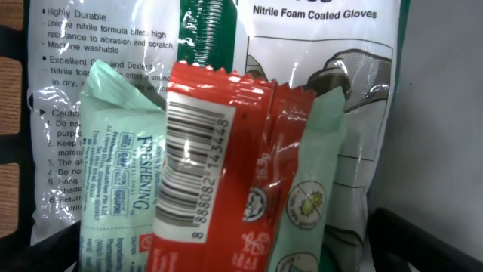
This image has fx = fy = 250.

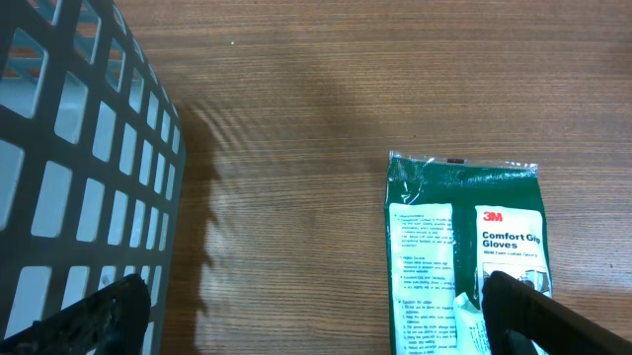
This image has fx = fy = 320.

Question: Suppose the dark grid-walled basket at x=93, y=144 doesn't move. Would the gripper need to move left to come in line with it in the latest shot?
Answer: yes

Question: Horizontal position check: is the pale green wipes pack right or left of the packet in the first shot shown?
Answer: left

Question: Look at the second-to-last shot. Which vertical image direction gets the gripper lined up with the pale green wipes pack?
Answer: up

